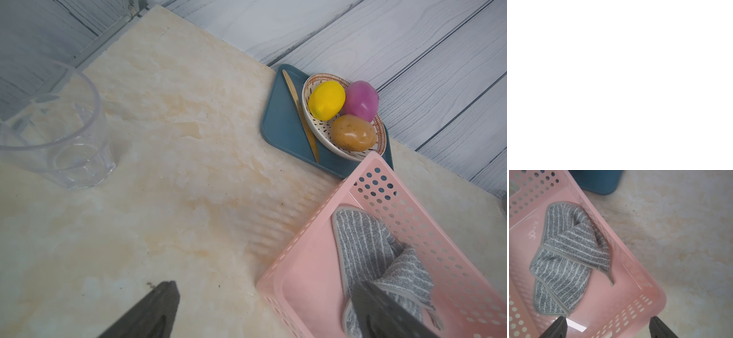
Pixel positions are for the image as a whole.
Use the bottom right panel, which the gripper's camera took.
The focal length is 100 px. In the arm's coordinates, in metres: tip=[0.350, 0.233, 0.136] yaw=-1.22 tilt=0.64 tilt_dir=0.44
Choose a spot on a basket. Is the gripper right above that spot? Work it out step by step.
Basket: at (624, 253)
Where the gripper would land: (615, 294)
Gap right in the image ≈ 0.016 m
Gap up in the image ≈ 0.066 m
Image right, in the arm's axes = (cos(yaw), sin(yaw)) = (cos(-1.22), sin(-1.22)) = (0.344, -0.939)
Image up, in the arm's axes = (-sin(yaw), cos(yaw)) = (0.939, 0.344)
Move = gap right × image right + gap up × image up = 0.016 × (0.344, -0.939) + 0.066 × (0.939, 0.344) = (0.067, 0.008) m
New position = tip + move = (0.350, 0.233) + (0.067, 0.008) = (0.417, 0.241) m
Distance to move = √(0.067² + 0.008²) = 0.067 m
Lined up (within 0.02 m)? 0.067 ≥ 0.02, so no
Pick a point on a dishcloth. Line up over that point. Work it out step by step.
Dishcloth: at (566, 262)
Where the gripper would land: (615, 294)
Gap right in the image ≈ -0.103 m
Gap up in the image ≈ 0.061 m
Image right, in the arm's axes = (cos(yaw), sin(yaw)) = (cos(-1.22), sin(-1.22)) = (0.344, -0.939)
Image up, in the arm's axes = (-sin(yaw), cos(yaw)) = (0.939, 0.344)
Move = gap right × image right + gap up × image up = -0.103 × (0.344, -0.939) + 0.061 × (0.939, 0.344) = (0.022, 0.118) m
New position = tip + move = (0.350, 0.233) + (0.022, 0.118) = (0.372, 0.351) m
Distance to move = √(0.022² + 0.118²) = 0.120 m
Lined up already (within 0.02 m)? 0.120 ≥ 0.02, so no
